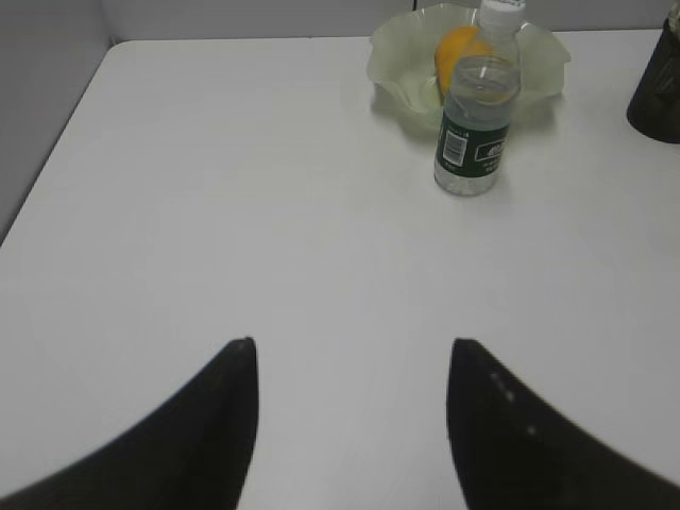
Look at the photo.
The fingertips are 22.5 cm off the table.
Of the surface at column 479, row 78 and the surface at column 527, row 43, the surface at column 527, row 43 is lower.
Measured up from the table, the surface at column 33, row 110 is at 4.5 cm.
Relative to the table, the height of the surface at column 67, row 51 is 5.1 cm.
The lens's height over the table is 33.8 cm.
